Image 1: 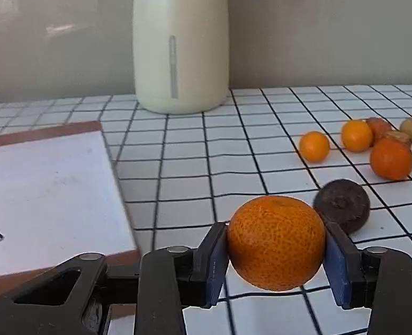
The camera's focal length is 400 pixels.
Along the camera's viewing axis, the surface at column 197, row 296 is 10.2 cm out.
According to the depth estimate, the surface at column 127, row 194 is 35.1 cm from the camera.
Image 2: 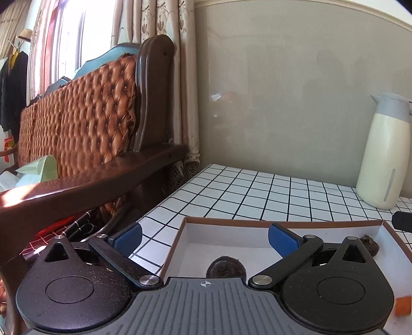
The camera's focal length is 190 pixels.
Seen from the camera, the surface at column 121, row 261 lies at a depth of 7.0 cm.
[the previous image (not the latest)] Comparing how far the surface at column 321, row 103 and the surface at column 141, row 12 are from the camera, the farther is the surface at column 321, row 103.
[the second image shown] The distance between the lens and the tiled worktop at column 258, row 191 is 42.7 cm.
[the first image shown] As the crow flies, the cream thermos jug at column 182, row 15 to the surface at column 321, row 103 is 23.6 cm.
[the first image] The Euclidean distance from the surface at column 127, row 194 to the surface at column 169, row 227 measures 6.6 cm.
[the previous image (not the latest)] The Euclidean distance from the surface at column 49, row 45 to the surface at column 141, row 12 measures 22.8 cm.
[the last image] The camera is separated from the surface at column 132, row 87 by 44.3 cm.
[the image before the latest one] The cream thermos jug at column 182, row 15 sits 46.9 cm from the camera.
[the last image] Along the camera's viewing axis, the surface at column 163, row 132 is 53.7 cm out.
